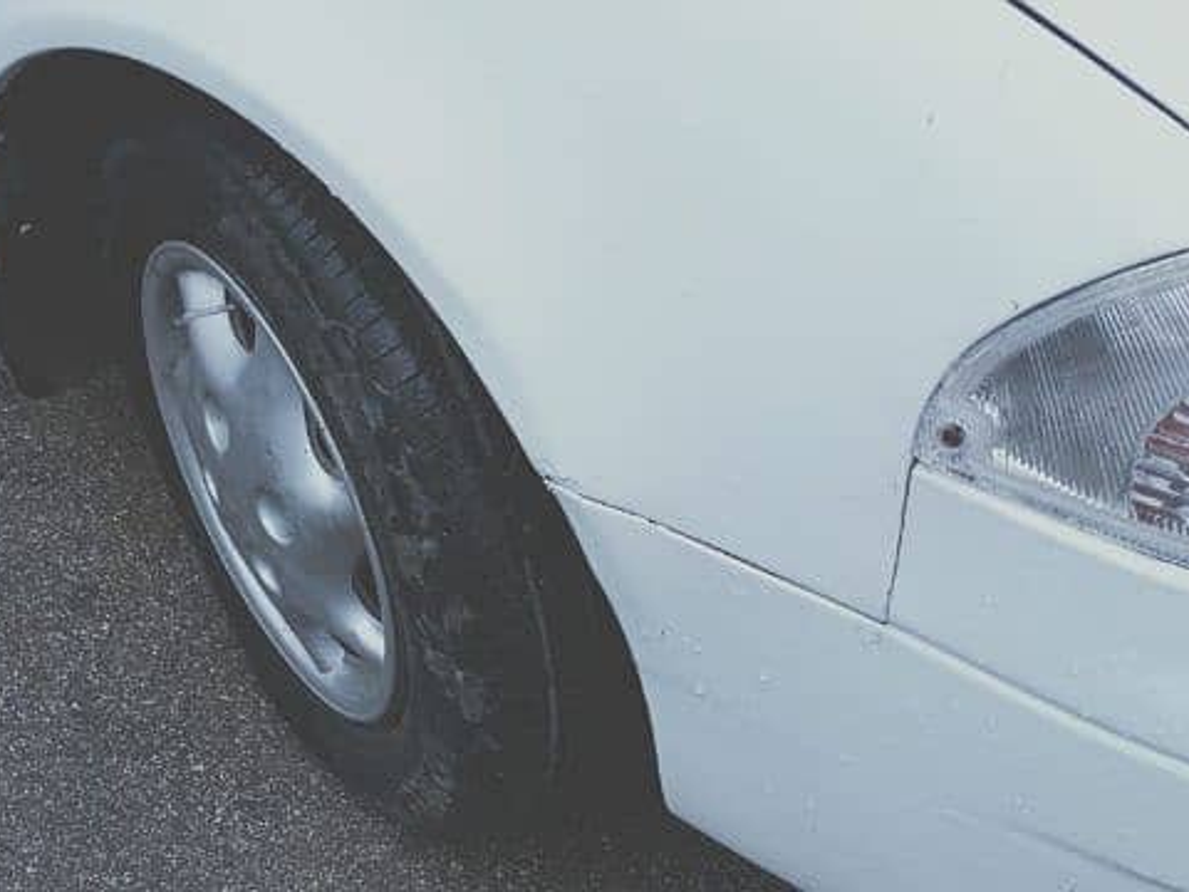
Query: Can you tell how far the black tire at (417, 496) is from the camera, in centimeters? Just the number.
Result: 194.7
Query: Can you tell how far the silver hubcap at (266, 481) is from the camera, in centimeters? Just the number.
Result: 218.5
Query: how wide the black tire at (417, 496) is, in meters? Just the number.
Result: 0.212
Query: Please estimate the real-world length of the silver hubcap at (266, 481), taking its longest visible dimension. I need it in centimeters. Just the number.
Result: 37.2
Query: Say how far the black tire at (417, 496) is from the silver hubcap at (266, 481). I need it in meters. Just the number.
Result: 0.261
